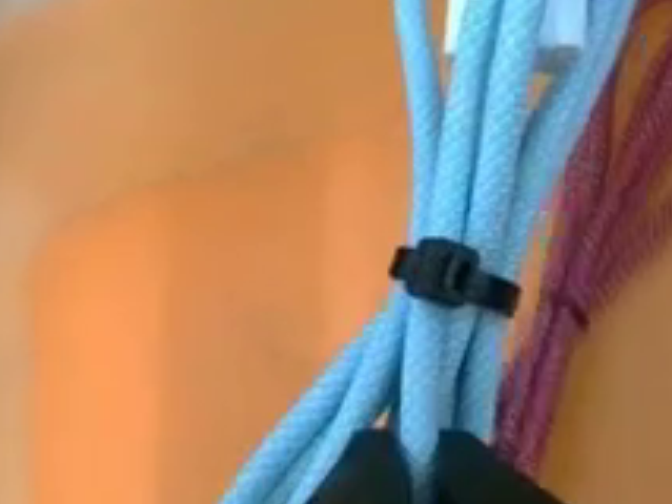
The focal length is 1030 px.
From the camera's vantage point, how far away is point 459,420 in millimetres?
105

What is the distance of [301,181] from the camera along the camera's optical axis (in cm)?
25.5

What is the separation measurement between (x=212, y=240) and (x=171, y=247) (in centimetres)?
1.3

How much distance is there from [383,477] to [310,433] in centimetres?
1.6

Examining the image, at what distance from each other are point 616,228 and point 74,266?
14.8cm

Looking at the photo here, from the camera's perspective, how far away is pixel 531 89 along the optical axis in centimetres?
10.8

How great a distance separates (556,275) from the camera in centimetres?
20.4

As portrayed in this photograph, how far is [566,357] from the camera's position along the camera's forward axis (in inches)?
7.97

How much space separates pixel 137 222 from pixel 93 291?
0.88 inches

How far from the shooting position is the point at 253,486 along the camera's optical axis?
10.7cm

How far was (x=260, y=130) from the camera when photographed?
0.262 metres

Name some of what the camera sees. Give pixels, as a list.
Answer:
- coiled light-blue cable (493, 111)

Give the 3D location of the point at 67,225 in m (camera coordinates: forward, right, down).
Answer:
(0.285, -0.076, -0.007)

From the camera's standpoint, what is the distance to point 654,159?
0.677ft

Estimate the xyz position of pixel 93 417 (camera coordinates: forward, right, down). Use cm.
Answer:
(26.0, -6.3, 4.3)
